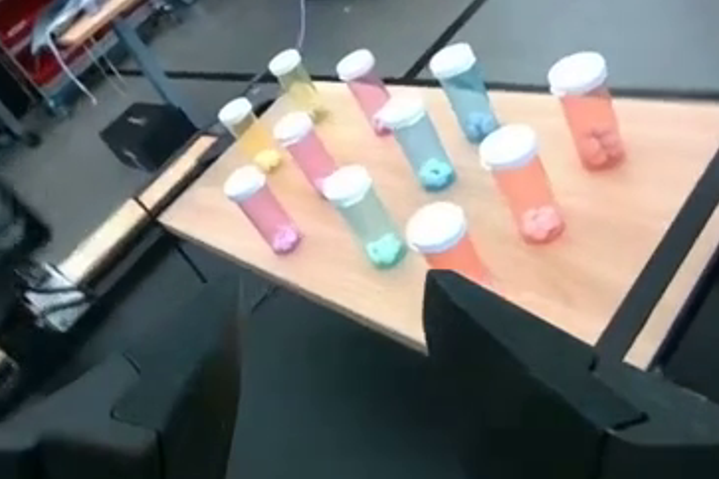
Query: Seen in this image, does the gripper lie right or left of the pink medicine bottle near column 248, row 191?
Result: right
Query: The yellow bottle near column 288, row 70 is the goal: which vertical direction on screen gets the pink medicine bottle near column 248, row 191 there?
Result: up
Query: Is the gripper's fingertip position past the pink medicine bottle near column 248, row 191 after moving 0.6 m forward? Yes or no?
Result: yes
